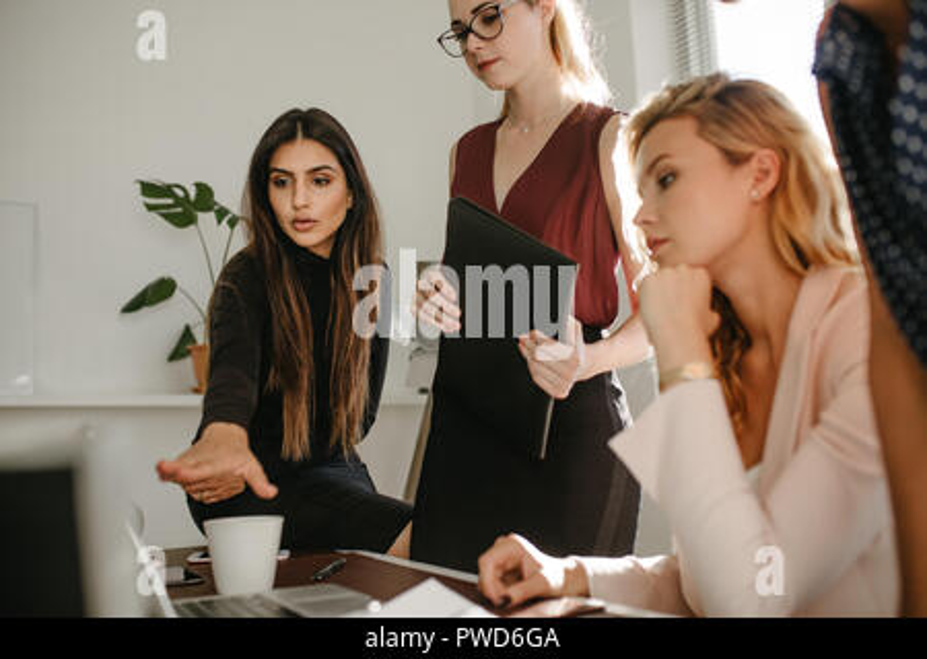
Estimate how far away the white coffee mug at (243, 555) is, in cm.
78.6
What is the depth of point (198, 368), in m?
2.453
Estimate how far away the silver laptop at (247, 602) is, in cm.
67.9
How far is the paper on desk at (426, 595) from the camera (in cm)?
59.6
